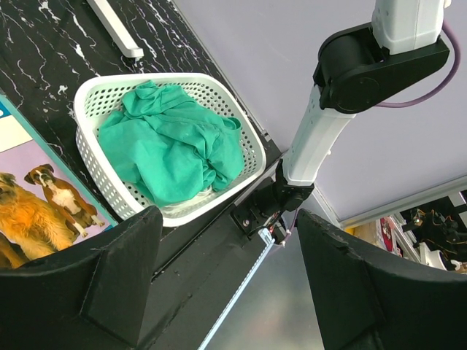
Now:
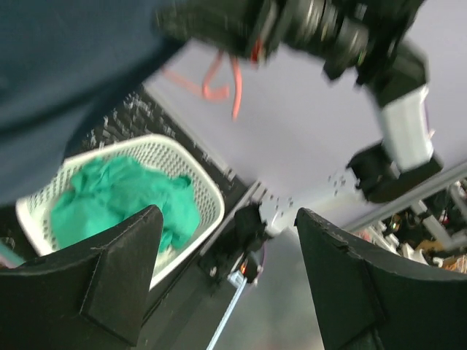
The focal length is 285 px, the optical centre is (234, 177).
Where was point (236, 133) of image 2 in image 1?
[278, 96]
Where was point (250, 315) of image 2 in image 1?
[275, 274]
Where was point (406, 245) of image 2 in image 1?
[424, 244]
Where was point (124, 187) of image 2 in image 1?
[176, 115]
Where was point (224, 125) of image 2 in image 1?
[267, 86]
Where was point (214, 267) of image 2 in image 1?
[247, 220]
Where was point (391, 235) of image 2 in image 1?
[409, 231]
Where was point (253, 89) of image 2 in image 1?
[306, 50]
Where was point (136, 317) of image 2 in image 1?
on the gripper
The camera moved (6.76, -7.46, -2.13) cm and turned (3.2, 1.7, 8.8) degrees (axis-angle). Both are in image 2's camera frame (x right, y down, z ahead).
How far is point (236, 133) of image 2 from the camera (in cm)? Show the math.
Same point in image 1: (278, 96)
Lens distortion: small
Corrected for the turn = (278, 96) rotated by (-3.2, -1.7, -8.8) degrees = (257, 108)
Disparity in y = 108 - 133 = -25 px
Pixels from centre = 108 - 177 = -69 px
Depth = (focal length * move down - pixels from centre * move ahead) / disparity = (285 * (-7.46) - (-69) * (-2.13)) / (-25) = (-2126.1 - 146.97) / (-25) = -2273.07 / (-25) = 90.9 cm
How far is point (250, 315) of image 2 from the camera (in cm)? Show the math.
Same point in image 1: (275, 274)
Lens distortion: small
Corrected for the turn = (275, 274) rotated by (-3.2, -1.7, -8.8) degrees = (283, 285)
Disparity in x = 283 - 250 = 33 px
Pixels from centre = 283 - 234 = 49 px
Depth = (focal length * move right - pixels from centre * move ahead) / disparity = (285 * 6.76 - 49 * (-2.13)) / 33 = (1926.6 - (-104.37)) / 33 = 2030.97 / 33 = 61.5 cm
